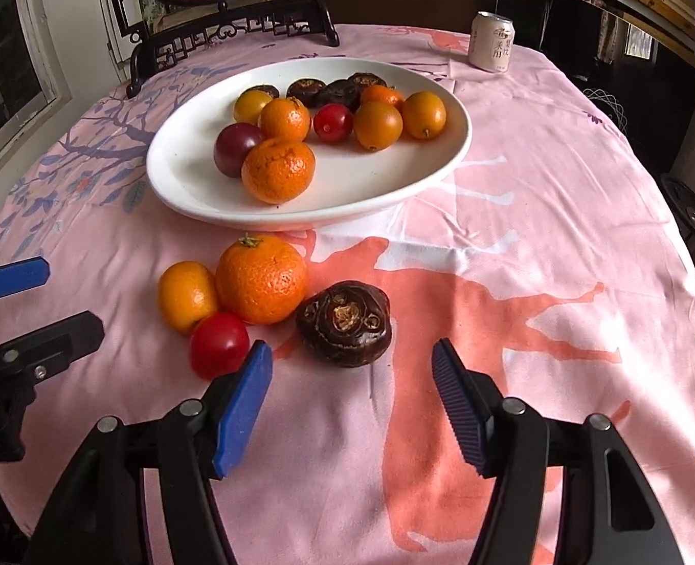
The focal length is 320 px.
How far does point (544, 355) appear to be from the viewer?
5.18 inches

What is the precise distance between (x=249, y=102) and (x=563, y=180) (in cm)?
26.7

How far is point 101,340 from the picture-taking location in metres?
0.105

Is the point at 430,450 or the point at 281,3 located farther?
the point at 281,3

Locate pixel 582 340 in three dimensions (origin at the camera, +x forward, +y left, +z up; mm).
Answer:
(128, -121, -32)

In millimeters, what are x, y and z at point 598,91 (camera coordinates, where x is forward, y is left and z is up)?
(703, -911, 678)

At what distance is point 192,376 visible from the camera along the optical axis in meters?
0.140

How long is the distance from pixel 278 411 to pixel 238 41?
2.173 ft

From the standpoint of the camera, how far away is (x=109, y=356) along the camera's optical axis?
0.471ft

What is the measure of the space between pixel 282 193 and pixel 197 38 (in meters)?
0.505

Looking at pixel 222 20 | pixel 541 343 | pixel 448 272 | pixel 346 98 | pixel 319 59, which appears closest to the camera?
pixel 541 343

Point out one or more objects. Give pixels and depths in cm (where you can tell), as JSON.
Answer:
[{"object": "dark water chestnut", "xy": [344, 323]}, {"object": "white plate", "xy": [189, 192]}, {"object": "drink can", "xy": [491, 42], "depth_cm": 30.9}, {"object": "red tomato", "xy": [218, 346], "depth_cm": 12.5}, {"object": "large mandarin", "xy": [261, 279], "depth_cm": 13.2}, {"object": "dark carved stand", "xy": [230, 28], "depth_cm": 40.2}]

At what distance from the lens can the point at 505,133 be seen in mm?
241

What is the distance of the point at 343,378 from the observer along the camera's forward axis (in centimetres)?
13.9

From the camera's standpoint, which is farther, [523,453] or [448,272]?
[448,272]

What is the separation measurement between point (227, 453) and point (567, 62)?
9.645ft

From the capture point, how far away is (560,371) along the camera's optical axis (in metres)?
0.126

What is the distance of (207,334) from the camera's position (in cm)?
12.7
